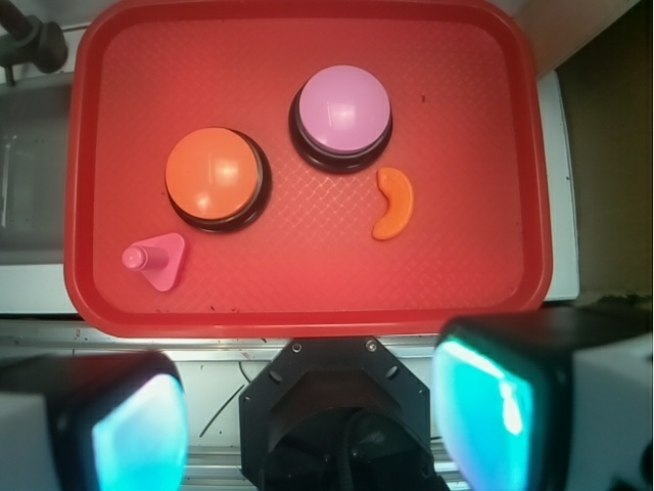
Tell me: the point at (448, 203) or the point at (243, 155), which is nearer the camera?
point at (243, 155)
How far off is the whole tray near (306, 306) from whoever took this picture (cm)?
28.6
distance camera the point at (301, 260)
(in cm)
28.9
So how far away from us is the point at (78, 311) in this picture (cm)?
26.9
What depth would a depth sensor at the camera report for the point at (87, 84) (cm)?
28.4
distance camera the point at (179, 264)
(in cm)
27.3
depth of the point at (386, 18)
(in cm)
30.5
